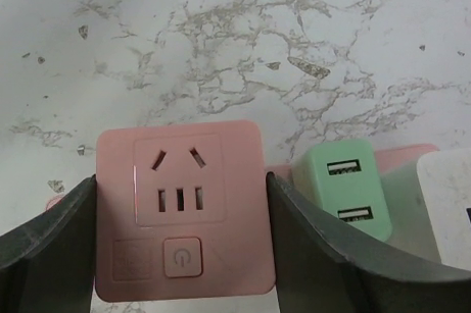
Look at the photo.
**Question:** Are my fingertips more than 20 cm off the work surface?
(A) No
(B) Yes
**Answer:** A

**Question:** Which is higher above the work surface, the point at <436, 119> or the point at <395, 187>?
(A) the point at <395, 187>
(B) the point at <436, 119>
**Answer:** A

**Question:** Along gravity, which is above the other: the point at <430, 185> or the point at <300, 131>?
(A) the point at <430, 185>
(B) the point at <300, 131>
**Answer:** A

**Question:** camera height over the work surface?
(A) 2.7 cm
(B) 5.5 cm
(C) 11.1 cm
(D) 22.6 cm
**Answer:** D

